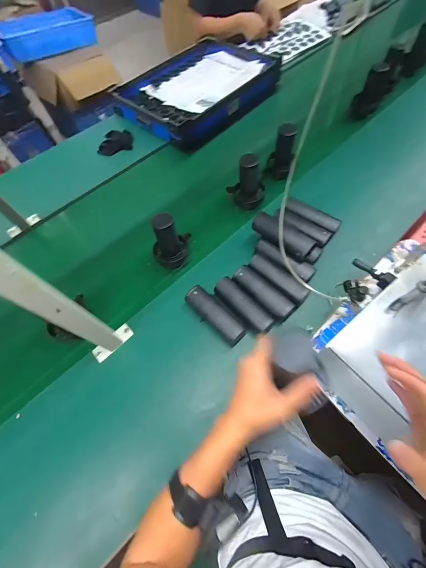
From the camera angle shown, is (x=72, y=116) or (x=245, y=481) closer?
(x=245, y=481)

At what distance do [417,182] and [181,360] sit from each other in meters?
0.879

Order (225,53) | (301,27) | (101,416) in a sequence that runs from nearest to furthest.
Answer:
(101,416)
(225,53)
(301,27)

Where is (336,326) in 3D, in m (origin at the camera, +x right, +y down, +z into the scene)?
(0.305, 0.104, 0.631)

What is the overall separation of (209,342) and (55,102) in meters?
2.245

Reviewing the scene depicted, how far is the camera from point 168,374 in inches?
27.10

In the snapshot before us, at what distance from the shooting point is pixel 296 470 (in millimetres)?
475

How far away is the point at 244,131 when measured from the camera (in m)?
1.250

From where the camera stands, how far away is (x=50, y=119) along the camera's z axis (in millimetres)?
2189

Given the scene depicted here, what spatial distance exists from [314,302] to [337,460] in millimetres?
630

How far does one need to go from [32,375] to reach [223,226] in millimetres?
793

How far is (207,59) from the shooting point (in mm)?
1243

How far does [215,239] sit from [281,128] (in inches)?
16.38

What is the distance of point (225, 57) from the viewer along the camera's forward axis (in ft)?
4.033

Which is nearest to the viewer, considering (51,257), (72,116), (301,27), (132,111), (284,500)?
(284,500)

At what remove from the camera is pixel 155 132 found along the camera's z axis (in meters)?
1.004

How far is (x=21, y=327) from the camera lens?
0.772 m

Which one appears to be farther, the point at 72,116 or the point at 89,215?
the point at 72,116

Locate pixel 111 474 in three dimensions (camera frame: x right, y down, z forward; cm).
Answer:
(-22.2, 41.4, 55.6)

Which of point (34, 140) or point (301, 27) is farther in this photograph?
point (34, 140)

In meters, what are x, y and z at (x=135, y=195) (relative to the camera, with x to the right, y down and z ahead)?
(-0.304, -0.348, 1.006)

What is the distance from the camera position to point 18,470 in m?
0.516

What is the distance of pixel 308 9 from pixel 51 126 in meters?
2.061
